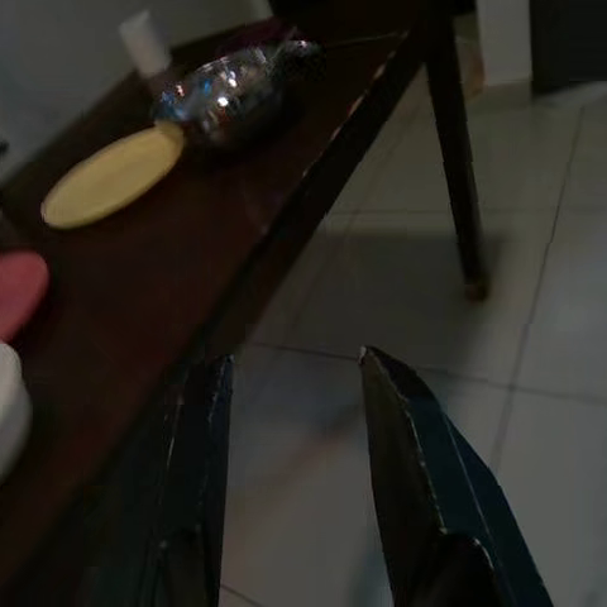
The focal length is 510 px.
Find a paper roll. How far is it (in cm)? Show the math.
Pixel: (148, 51)
Edges: (129, 52), (161, 37)
Size in pixels = √((161 - 129)² + (52 - 37)²) = 35 px
Real size ≈ 6.8 cm
Depth = focal length × real size / size in pixels = 510 × 6.8 / 35 = 99.1 cm
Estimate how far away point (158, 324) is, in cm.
39.9
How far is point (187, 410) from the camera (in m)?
0.08
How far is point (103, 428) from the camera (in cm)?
33.8
